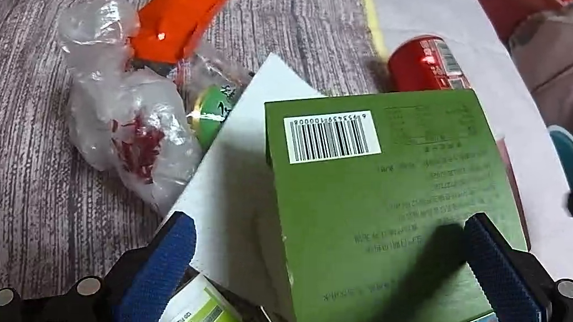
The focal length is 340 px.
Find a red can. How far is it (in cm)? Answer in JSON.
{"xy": [424, 63], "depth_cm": 26.0}
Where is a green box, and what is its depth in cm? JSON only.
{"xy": [381, 180], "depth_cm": 11.9}
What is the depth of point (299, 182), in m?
0.114
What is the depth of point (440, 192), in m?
0.121
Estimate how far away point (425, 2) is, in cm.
40.1
